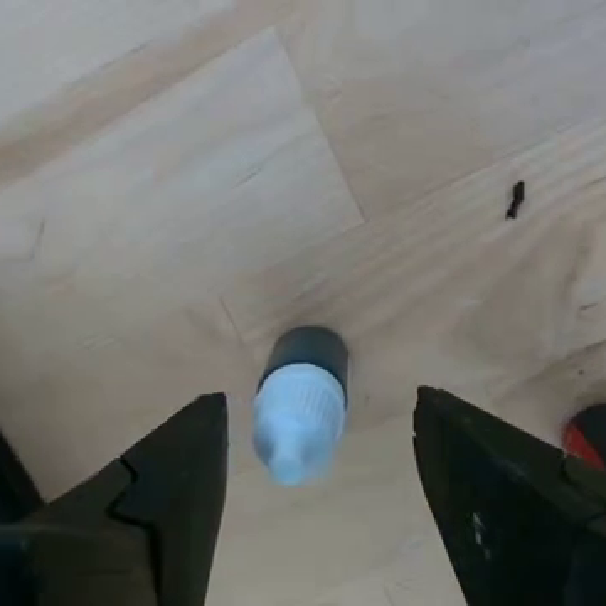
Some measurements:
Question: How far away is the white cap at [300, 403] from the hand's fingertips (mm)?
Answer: 3 millimetres

